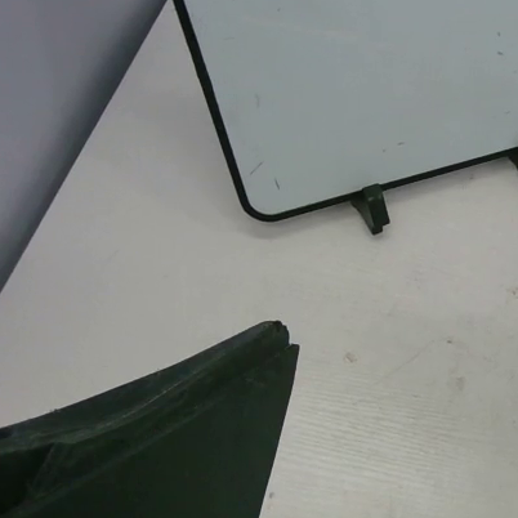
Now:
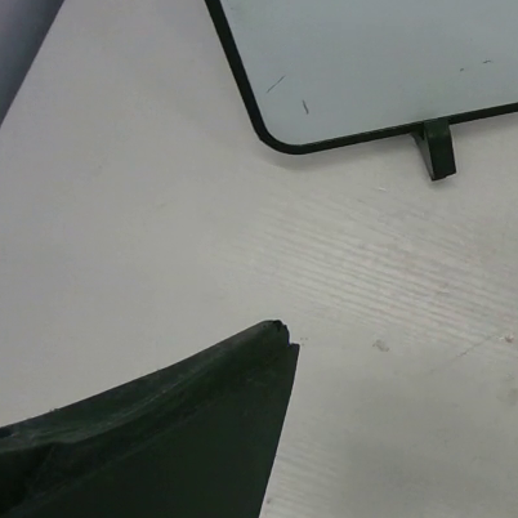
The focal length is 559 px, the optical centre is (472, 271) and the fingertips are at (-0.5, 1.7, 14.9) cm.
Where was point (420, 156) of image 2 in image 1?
[361, 219]
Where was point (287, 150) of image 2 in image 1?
[264, 218]
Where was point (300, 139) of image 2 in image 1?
[273, 210]
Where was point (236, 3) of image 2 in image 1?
[230, 111]
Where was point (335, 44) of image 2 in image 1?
[297, 136]
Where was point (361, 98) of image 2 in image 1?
[316, 175]
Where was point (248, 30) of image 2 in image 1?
[237, 130]
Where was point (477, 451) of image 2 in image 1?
[439, 430]
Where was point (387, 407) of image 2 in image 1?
[361, 405]
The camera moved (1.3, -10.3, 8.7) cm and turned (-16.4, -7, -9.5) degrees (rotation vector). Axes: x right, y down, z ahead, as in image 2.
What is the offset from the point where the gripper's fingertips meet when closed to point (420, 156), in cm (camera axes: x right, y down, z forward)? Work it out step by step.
In image 1: (361, 219)
Lens distortion: small
Without the rotation = (361, 219) rotated by (16.4, 7, 9.5) degrees = (450, 38)
Shift in y = 38 - 156 = -118 px
Pixels from centre = 38 - 271 = -233 px
Depth = (focal length * move down - pixels from centre * move ahead) / shift = (559 * (-10.3) - (-233) * 8.7) / (-118) = (-5757.7 - (-2027.1)) / (-118) = -3730.6 / (-118) = 31.6 cm
Right of the camera = (x - centre x) * depth / focal length = (420 - 472) * 31.6 / 559 = -2.9 cm
Down from the camera = (y - centre y) * depth / focal length = (156 - 271) * 31.6 / 559 = -6.5 cm
From the fingertips = (right, down, depth) - fingertips = (-2.9, -6.5, 31.6) - (-0.5, 1.7, 14.9) = (-2.4, -8.2, 16.7) cm
Between the fingers? no
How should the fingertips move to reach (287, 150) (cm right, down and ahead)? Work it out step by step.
In image 1: (264, 218)
Lens distortion: small
Without the rotation = (264, 218) rotated by (16.4, 7, 9.5) degrees = (351, 23)
Shift in y = 23 - 150 = -127 px
Pixels from centre = 23 - 271 = -248 px
Depth = (focal length * move down - pixels from centre * move ahead) / shift = (559 * (-10.3) - (-248) * 8.7) / (-127) = (-5757.7 - (-2157.6)) / (-127) = -3600.1 / (-127) = 28.3 cm
Right of the camera = (x - centre x) * depth / focal length = (287 - 472) * 28.3 / 559 = -9.4 cm
Down from the camera = (y - centre y) * depth / focal length = (150 - 271) * 28.3 / 559 = -6.1 cm
From the fingertips = (right, down, depth) - fingertips = (-9.4, -6.1, 28.3) - (-0.5, 1.7, 14.9) = (-8.9, -7.8, 13.4) cm
Between the fingers? no
